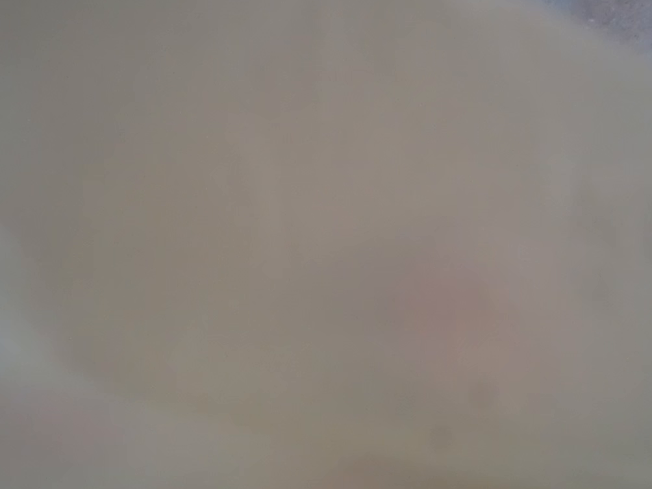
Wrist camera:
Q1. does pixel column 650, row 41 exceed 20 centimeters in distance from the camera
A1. Yes

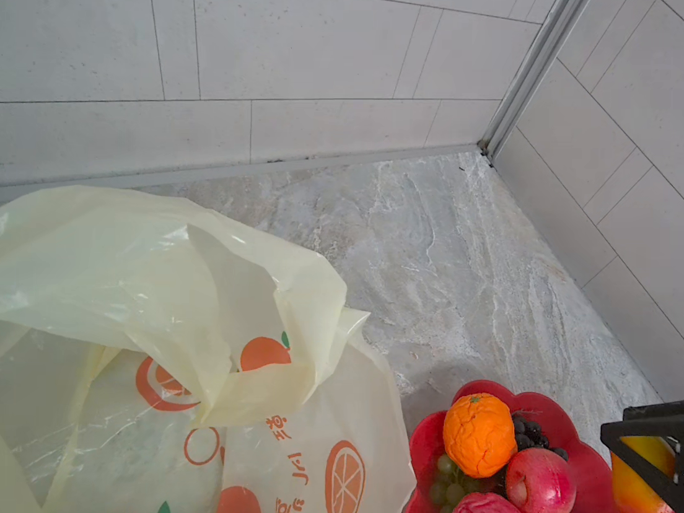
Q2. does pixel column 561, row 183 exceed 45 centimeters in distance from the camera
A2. Yes

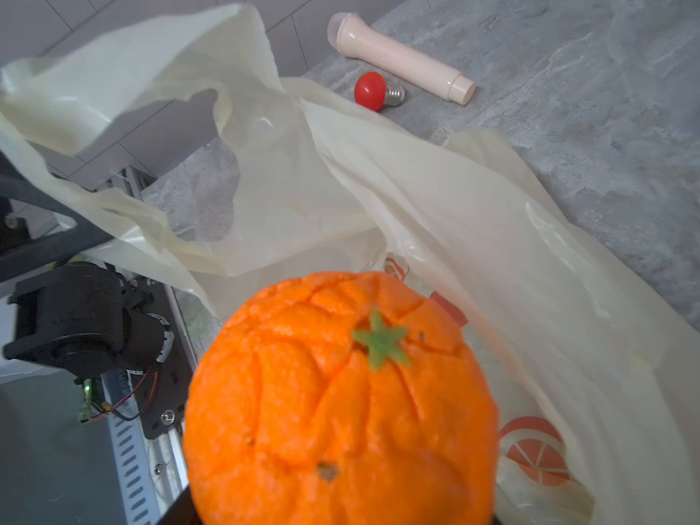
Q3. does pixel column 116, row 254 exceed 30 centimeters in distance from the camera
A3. No

